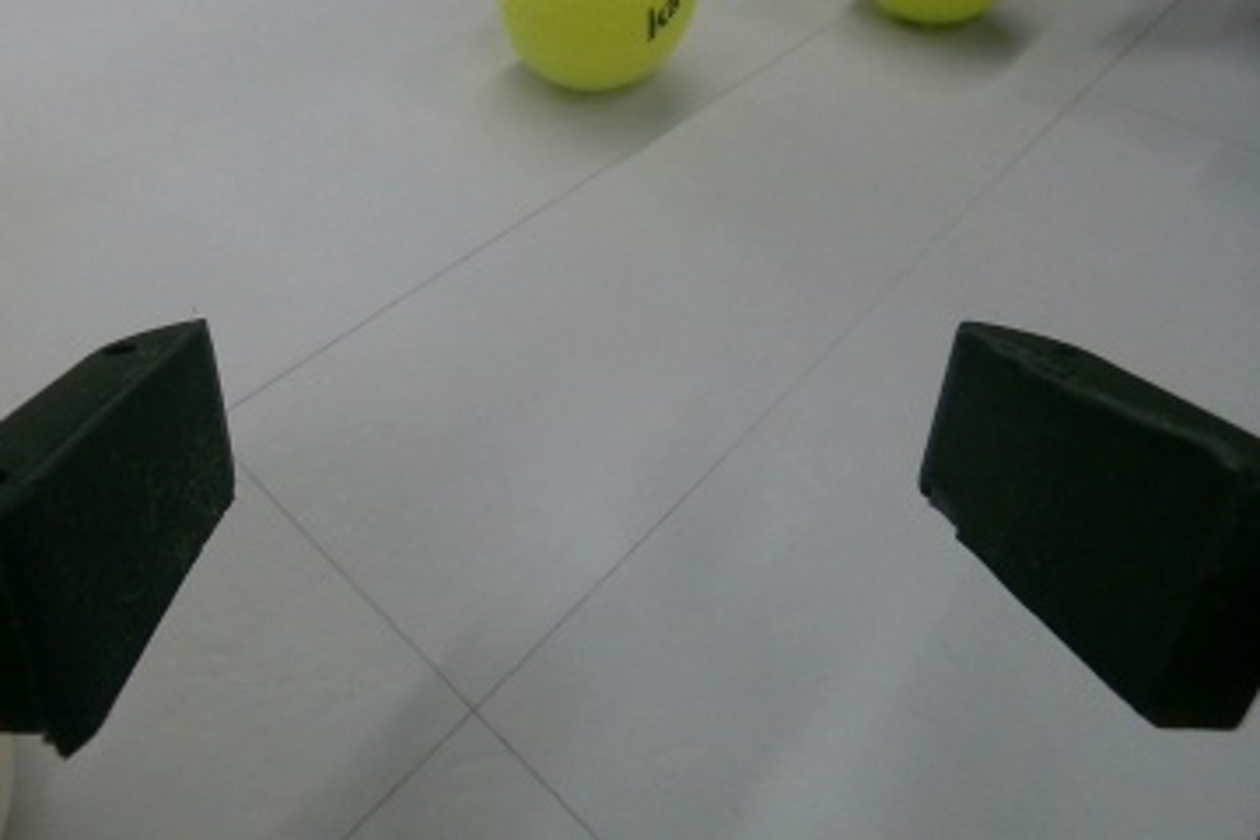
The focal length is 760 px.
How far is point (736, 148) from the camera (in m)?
0.249
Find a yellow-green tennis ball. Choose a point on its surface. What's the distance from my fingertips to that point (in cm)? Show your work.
Where the fingertips would meet: pixel (561, 387), depth ≈ 10.8 cm
Yellow-green tennis ball: pixel (593, 43), depth ≈ 23.5 cm
Ahead = object depth − fingertip depth = 23.5 − 10.8 = 12.7 cm
Right of the fingertips ≈ 1.6 cm
Down from the fingertips ≈ -11.3 cm
Distance = √(ahead² + right² + down²) = √(12.7² + 1.6² + (-11.3)²) = 17.1 cm
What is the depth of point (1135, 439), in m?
0.068
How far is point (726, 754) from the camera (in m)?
0.132
